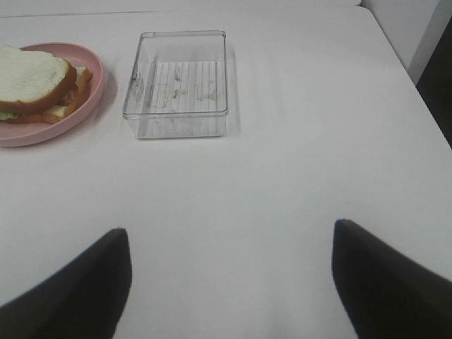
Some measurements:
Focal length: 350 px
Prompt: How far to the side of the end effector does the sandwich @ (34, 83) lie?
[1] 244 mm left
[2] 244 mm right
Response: [1]

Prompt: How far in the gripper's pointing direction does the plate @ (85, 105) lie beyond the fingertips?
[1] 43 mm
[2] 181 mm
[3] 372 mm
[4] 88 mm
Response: [3]

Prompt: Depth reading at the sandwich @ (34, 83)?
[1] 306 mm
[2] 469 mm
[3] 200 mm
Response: [2]

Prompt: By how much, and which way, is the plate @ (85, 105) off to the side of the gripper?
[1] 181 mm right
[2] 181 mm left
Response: [2]

